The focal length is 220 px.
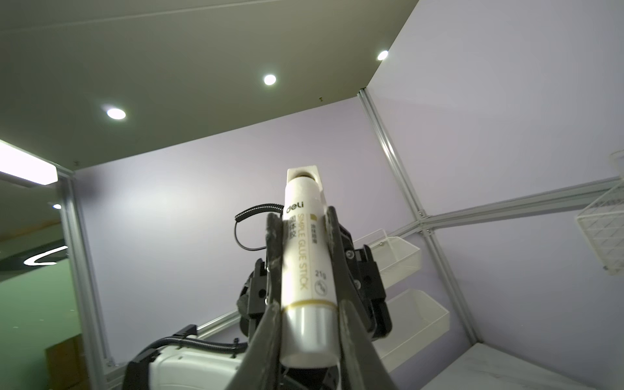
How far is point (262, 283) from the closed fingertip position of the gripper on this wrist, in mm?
89

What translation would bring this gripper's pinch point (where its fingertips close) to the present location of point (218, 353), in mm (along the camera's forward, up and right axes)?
(205, -159, -124)

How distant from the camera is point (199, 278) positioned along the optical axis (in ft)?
2.19

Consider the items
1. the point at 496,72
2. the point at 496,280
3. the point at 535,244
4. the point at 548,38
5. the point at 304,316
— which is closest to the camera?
the point at 304,316

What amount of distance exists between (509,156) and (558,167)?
8.4 centimetres

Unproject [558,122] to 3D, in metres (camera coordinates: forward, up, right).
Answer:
(0.414, 0.120, 0.477)

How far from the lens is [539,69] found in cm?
41.5

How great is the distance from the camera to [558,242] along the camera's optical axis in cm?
47.7

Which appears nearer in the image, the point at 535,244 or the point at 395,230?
the point at 535,244

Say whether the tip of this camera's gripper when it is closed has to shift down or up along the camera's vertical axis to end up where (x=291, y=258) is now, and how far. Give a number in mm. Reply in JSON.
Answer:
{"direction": "up", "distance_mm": 22}

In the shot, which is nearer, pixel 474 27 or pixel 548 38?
pixel 548 38

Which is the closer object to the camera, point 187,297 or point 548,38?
point 548,38

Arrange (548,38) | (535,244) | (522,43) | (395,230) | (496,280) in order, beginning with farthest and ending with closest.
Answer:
1. (395,230)
2. (496,280)
3. (535,244)
4. (522,43)
5. (548,38)

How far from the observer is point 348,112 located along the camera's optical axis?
91.0cm

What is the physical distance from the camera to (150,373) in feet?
0.94

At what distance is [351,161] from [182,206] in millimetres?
617

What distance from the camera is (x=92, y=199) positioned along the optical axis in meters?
0.67

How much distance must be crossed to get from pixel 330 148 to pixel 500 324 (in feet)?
2.51

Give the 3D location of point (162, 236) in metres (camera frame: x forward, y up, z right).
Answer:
(0.678, -0.133, -0.451)

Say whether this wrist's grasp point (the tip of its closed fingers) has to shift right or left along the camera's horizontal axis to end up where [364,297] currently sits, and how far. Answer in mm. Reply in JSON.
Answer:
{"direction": "right", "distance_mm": 42}

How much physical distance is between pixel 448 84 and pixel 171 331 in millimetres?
1000

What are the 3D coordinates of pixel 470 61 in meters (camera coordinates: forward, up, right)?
(0.520, 0.286, 0.386)

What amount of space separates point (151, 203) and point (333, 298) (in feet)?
2.60

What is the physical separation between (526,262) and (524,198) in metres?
0.17

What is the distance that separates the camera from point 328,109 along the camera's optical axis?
89.8cm

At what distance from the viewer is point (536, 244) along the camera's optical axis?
518 millimetres

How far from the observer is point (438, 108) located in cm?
63.4
